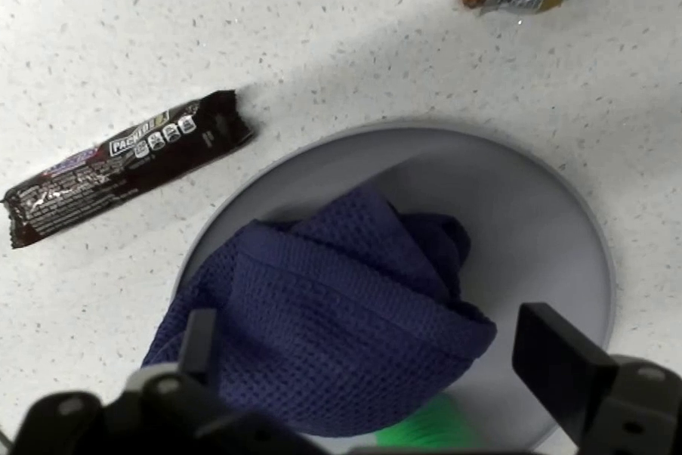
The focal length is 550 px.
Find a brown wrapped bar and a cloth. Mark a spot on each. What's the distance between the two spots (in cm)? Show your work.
Brown wrapped bar: pixel (127, 167), depth: about 27.0 cm
Cloth: pixel (334, 301), depth: about 25.4 cm
Gap across the image: about 11.8 cm
Depth gap = 27.0 - 25.4 = 1.6 cm
Total distance = sqrt(gap across the image^2 + depth gap^2) = sqrt(11.8^2 + 1.6^2) = 11.9 cm
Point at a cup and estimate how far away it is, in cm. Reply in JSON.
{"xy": [429, 426], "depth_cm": 34.2}
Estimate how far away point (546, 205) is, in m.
0.305
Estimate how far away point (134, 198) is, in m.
0.308
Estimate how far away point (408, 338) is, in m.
0.238
